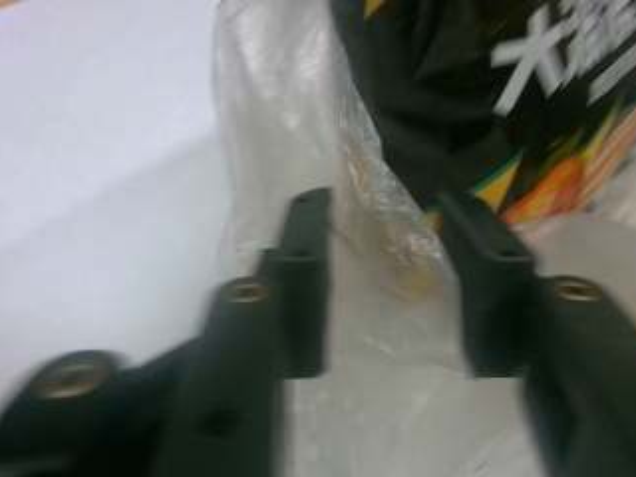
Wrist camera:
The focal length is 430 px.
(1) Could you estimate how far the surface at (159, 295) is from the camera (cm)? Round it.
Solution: It's 19cm away.
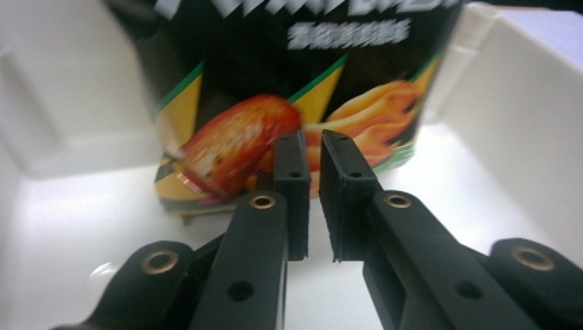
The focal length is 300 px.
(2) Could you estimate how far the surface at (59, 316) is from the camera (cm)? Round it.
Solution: It's 11cm away.
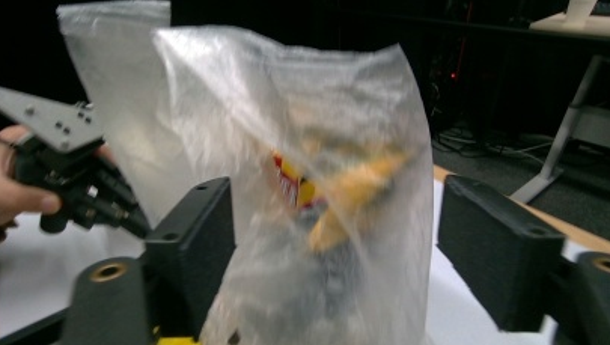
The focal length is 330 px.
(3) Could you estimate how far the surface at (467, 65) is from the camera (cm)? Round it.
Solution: It's 183cm away.
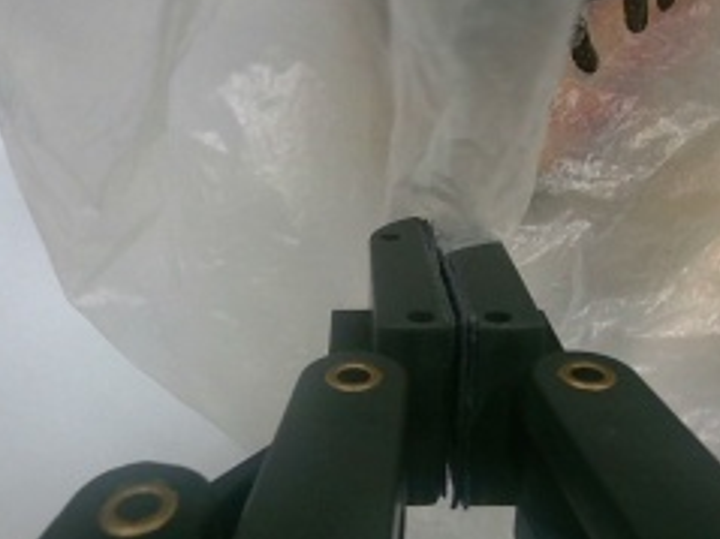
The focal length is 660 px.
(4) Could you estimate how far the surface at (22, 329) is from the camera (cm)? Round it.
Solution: It's 19cm away.
